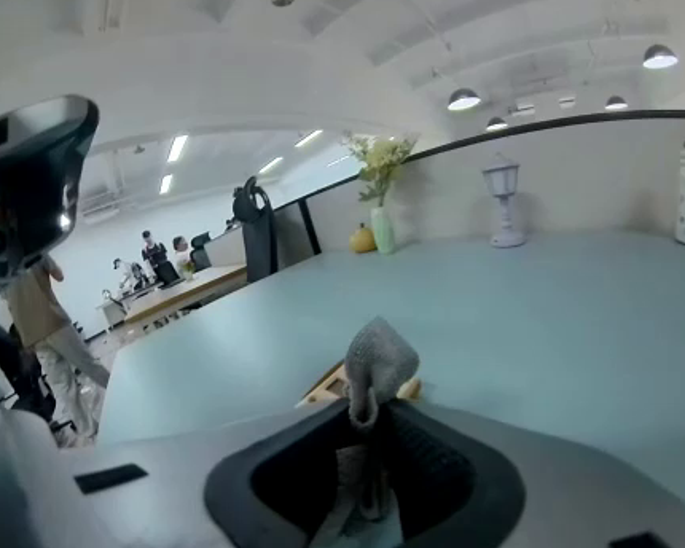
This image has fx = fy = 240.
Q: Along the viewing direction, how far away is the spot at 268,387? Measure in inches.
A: 9.2 inches.
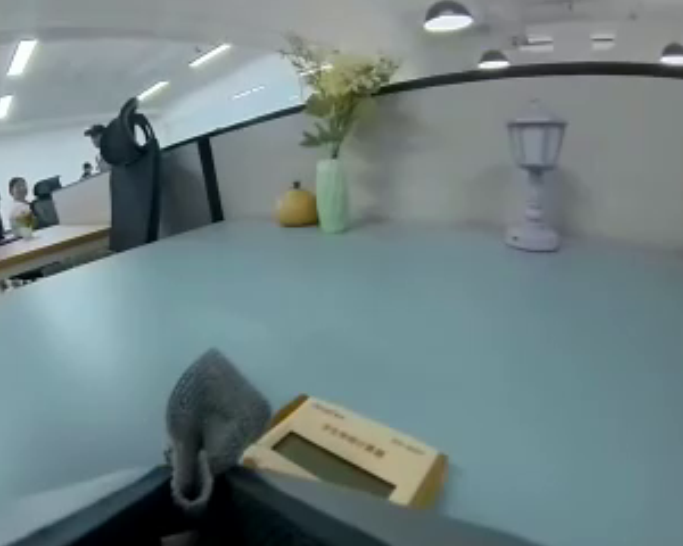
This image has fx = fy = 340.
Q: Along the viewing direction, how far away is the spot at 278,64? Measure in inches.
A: 182.5 inches.
